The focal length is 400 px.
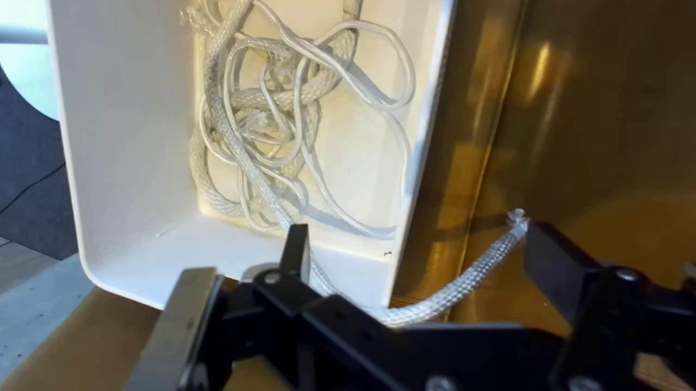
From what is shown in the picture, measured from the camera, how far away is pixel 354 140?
41.7 cm

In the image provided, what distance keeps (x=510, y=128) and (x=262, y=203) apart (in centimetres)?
28.4

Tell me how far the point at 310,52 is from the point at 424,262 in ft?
0.821

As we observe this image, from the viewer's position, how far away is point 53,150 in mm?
1488

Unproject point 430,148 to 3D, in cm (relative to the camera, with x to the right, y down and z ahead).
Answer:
(8.2, -4.8, 39.8)

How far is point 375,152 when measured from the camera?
1.362ft

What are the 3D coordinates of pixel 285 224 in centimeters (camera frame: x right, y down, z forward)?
(-7.3, 3.3, 46.9)

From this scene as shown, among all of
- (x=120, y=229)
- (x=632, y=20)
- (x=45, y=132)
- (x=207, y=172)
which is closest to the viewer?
(x=632, y=20)

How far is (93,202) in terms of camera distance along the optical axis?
0.367 m

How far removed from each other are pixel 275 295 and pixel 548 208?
0.358 m

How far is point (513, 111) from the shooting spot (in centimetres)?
37.1

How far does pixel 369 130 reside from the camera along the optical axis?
40.9cm

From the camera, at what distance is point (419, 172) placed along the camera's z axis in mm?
255

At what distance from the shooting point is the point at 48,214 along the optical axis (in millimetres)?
1604

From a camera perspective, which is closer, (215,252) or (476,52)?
(476,52)

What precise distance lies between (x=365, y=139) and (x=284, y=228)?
145 millimetres

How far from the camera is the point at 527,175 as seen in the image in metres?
0.387

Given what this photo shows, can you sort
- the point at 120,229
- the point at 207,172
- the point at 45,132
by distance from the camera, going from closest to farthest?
1. the point at 120,229
2. the point at 207,172
3. the point at 45,132

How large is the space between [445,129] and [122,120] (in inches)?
12.14

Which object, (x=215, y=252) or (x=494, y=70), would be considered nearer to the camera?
(x=494, y=70)

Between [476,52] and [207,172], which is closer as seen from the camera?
[476,52]

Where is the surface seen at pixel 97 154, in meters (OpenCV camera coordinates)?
(-0.226, -0.038, 0.361)

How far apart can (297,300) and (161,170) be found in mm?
389
